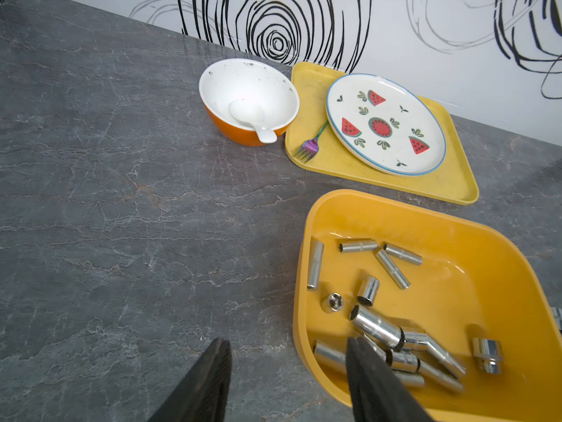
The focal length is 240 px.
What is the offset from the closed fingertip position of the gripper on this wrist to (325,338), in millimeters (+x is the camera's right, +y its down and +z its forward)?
(40, 62, 126)

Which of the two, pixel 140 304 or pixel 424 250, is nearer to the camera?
pixel 140 304

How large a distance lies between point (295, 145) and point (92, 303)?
27.0cm

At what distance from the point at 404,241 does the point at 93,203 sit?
341 millimetres

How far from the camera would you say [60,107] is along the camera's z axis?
0.284 meters

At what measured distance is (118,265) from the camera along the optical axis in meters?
0.219

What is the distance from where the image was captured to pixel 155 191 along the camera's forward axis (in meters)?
0.259

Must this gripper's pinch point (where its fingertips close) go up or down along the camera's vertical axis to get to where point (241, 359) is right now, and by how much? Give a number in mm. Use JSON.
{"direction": "down", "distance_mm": 69}

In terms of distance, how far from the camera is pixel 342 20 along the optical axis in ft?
1.285

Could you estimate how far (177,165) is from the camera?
280 mm

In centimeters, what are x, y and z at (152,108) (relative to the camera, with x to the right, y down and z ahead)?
(-16.6, -12.4, 31.2)

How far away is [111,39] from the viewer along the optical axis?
357 mm

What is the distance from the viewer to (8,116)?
26.6 centimetres

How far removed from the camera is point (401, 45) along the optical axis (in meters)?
0.411

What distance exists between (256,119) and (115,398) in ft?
0.979

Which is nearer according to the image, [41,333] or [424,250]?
[41,333]

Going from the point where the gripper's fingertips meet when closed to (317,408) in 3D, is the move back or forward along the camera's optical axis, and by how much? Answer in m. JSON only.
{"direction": "forward", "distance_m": 0.103}

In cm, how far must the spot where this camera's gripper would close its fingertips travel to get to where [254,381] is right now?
13.5

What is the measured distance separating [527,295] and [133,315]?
37.5 centimetres

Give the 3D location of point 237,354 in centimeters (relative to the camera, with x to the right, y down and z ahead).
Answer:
(-3.8, 11.7, 20.5)

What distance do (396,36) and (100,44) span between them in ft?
1.520

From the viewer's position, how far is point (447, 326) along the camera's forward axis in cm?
25.2

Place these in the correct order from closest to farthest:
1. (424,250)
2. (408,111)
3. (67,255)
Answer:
(67,255) → (424,250) → (408,111)

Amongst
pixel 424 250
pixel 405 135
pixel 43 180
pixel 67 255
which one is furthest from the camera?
pixel 405 135

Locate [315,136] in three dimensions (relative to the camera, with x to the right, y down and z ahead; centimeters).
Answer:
(5.1, -10.2, 34.5)

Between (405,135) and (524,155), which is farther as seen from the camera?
(524,155)

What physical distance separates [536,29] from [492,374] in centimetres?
50.2
